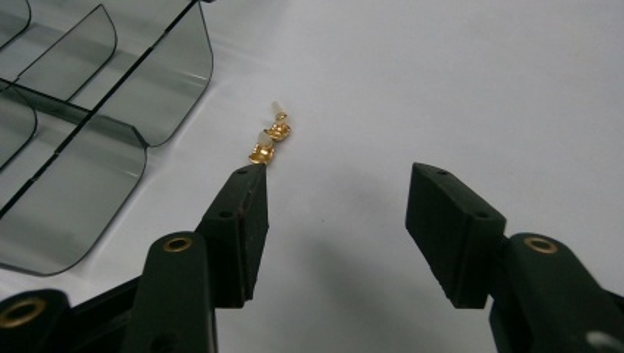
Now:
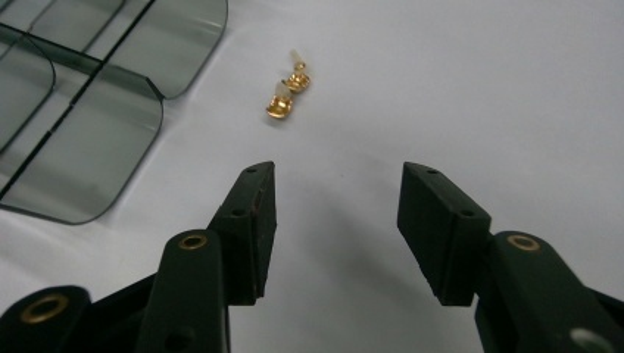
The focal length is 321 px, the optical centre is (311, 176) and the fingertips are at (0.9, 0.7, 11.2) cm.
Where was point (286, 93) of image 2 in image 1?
[268, 142]
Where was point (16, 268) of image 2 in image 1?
out of view
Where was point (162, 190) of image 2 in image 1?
[142, 237]
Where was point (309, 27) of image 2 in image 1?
[290, 81]
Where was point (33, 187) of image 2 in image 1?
[6, 237]
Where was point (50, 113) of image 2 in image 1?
[31, 162]
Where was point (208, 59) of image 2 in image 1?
[192, 109]
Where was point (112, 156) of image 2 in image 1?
[92, 204]
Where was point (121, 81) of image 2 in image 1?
[107, 130]
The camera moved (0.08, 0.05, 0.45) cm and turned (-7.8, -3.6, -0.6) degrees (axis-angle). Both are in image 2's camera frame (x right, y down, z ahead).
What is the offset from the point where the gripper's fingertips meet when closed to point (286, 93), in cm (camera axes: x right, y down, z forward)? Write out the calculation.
In image 1: (268, 142)
Lens distortion: small
With the camera's turn undone = (268, 142) rotated by (7.8, 3.6, 0.6) degrees = (288, 97)
Disparity in y = 97 - 93 = 4 px, too small to triangulate
Depth ≈ 14.8 cm
Right of the camera = (x - centre x) × depth / focal length = (286 - 311) × 14.8 / 321 = -1.2 cm
Down from the camera = (y - centre y) × depth / focal length = (93 - 176) × 14.8 / 321 = -3.8 cm
From the fingertips = (right, down, depth) - fingertips = (-1.2, -3.8, 14.8) - (0.9, 0.7, 11.2) = (-2.1, -4.5, 3.6) cm
Would closing now pinch that exact spot? no
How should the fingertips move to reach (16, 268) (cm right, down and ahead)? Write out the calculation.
In image 1: out of view, so can't triangulate
Depth ≈ 12.4 cm
Right of the camera = (x - centre x) × depth / focal length = (16 - 311) × 12.4 / 321 = -11.4 cm
Down from the camera = (y - centre y) × depth / focal length = (268 - 176) × 12.4 / 321 = 3.6 cm
From the fingertips = (right, down, depth) - fingertips = (-11.4, 3.6, 12.4) - (0.9, 0.7, 11.2) = (-12.3, 2.9, 1.2) cm
Would closing now pinch that exact spot? no
